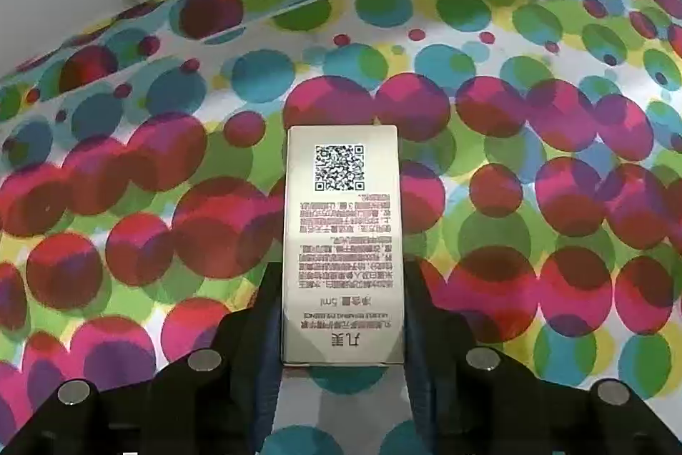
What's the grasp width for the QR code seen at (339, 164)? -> about 1.3 centimetres
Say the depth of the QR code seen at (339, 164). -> about 11.1 centimetres
